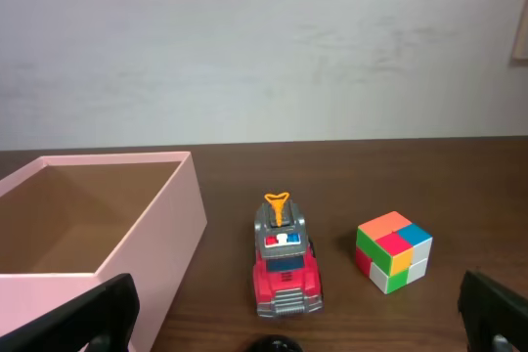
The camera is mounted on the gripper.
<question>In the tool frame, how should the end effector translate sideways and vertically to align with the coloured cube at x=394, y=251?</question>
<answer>The gripper should go 90 millimeters right and 106 millimeters down.</answer>
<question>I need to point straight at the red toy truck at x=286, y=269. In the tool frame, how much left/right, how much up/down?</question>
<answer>You'd move 5 millimeters left and 112 millimeters down.</answer>
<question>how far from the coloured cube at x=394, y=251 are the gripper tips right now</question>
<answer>Around 207 millimeters, I'd say.</answer>
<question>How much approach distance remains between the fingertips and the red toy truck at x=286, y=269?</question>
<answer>About 138 millimeters along the axis.</answer>
